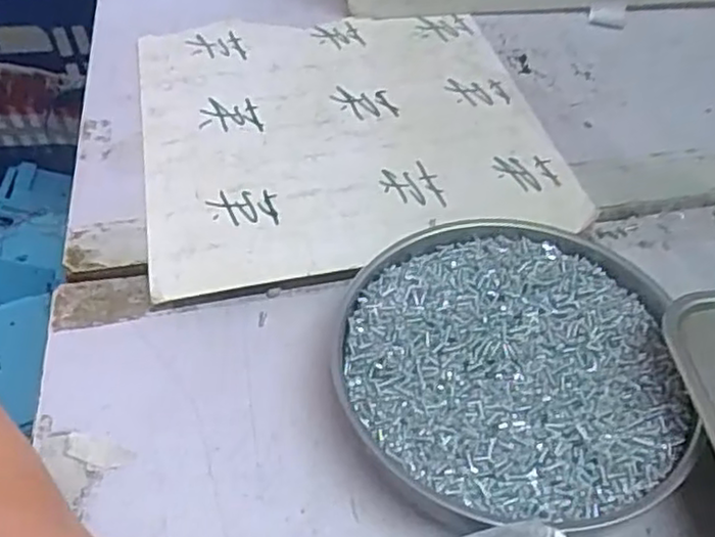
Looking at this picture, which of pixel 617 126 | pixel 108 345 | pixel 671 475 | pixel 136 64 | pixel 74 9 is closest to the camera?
pixel 671 475

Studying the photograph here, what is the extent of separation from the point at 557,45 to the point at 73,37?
2.710 feet

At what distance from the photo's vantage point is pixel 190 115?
1.324 feet

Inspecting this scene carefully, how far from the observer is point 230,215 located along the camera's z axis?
0.35 m

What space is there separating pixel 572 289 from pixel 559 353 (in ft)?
0.10

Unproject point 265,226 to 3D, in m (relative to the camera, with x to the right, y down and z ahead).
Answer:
(-0.044, -0.020, 0.344)

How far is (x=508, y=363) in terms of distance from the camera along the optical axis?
28.6 centimetres

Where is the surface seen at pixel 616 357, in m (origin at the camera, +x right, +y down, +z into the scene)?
(0.100, 0.034, 0.285)

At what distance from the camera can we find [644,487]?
0.25 m

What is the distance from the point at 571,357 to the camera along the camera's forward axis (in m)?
0.29

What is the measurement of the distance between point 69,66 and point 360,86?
31.43 inches

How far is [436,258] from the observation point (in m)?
0.32

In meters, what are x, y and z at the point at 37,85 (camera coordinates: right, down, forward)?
(-0.478, -0.273, 1.070)

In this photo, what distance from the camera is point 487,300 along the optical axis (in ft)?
1.00

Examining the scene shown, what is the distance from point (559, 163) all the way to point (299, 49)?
17.6 cm

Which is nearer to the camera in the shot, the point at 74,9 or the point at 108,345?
the point at 108,345

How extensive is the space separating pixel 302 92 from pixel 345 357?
0.19 m

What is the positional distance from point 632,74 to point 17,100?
3.184 ft

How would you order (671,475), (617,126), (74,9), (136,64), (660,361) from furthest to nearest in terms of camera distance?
(74,9), (136,64), (617,126), (660,361), (671,475)

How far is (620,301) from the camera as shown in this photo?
30.3cm

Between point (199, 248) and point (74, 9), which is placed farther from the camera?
point (74, 9)

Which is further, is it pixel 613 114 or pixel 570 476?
pixel 613 114

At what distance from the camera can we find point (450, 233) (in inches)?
12.73
